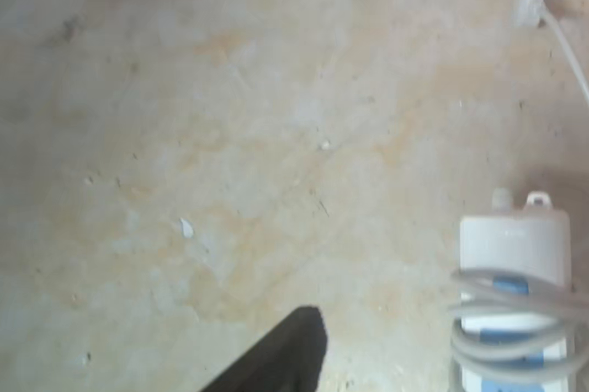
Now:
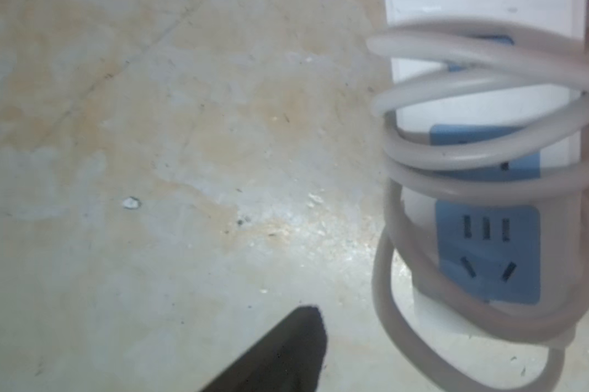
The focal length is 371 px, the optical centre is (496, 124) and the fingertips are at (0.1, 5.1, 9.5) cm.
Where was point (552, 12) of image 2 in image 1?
[548, 269]
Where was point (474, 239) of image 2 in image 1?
out of view
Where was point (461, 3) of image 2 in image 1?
[499, 261]
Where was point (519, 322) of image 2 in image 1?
out of view
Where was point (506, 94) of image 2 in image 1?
[523, 315]
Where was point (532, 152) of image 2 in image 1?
[538, 350]
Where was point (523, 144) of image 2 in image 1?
[533, 345]
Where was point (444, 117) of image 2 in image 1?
[489, 323]
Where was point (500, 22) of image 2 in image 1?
[521, 273]
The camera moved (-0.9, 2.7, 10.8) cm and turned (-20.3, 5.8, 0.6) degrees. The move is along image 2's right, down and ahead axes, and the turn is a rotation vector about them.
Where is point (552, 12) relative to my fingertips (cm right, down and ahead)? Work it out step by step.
Match in image 1: (548, 269)
Lens distortion: small, but non-square pixels can throw off triangulation
Depth ≈ 10.2 cm
Right of the camera ≈ 1.5 cm
Down from the camera ≈ -2.9 cm
From the fingertips = (right, down, depth) − fingertips = (1.5, -2.9, 10.2) − (0.1, 5.1, 9.5) = (1.4, -8.0, 0.7) cm
Between the fingers? no
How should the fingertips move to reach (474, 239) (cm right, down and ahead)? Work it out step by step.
Match in image 1: out of view, so can't triangulate
Depth ≈ 11.6 cm
Right of the camera ≈ -0.7 cm
Down from the camera ≈ 3.4 cm
From the fingertips = (right, down, depth) − fingertips = (-0.7, 3.4, 11.6) − (0.1, 5.1, 9.5) = (-0.8, -1.7, 2.1) cm
Between the fingers? no
